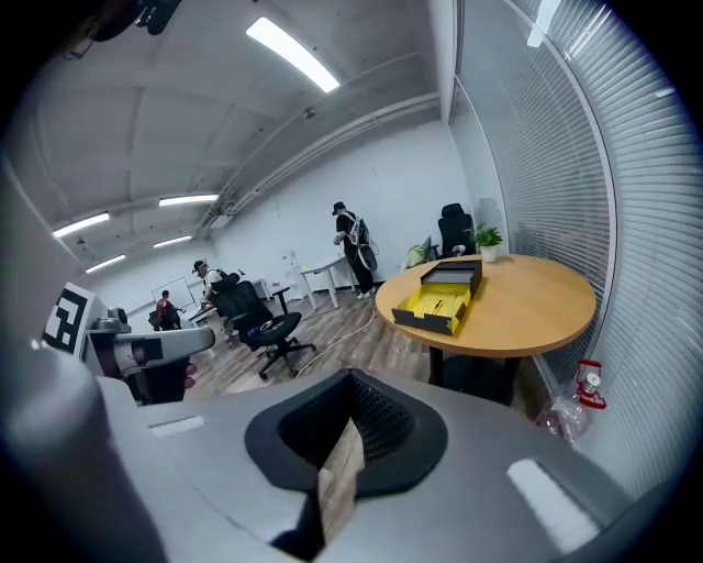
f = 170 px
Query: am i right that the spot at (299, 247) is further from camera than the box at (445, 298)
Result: Yep.
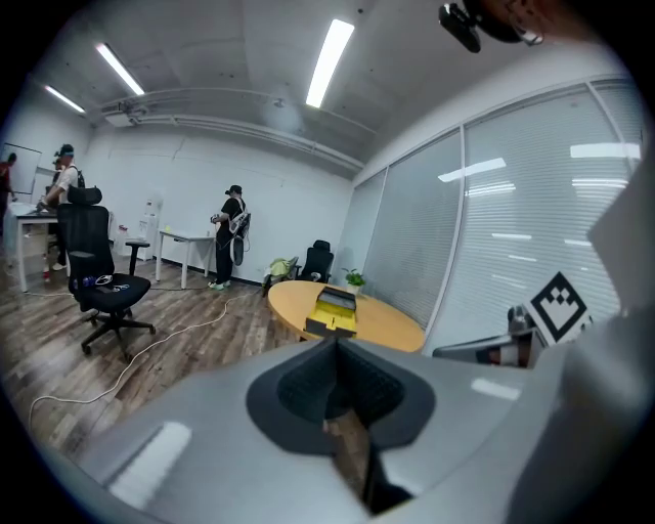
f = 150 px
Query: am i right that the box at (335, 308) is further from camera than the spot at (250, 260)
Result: Nope.
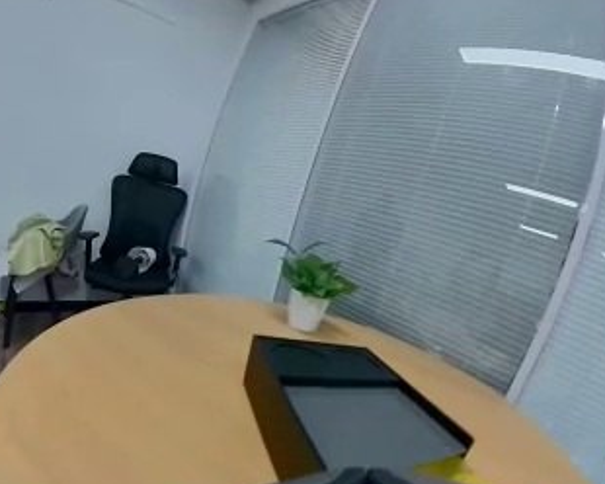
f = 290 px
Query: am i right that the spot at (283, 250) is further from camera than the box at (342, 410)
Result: Yep.
